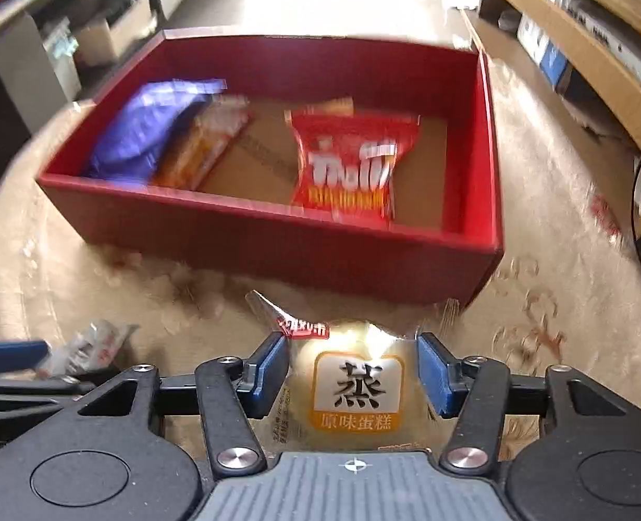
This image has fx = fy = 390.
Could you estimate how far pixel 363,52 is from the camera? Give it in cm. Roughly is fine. About 27 cm from the camera.
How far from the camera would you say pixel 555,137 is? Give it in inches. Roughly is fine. Roughly 11 in.
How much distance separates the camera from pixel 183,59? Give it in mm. Somewhere near 305 mm.
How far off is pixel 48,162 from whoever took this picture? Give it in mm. Somewhere near 213 mm.
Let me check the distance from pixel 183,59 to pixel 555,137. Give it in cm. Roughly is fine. They're about 34 cm apart.
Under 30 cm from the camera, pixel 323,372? Yes
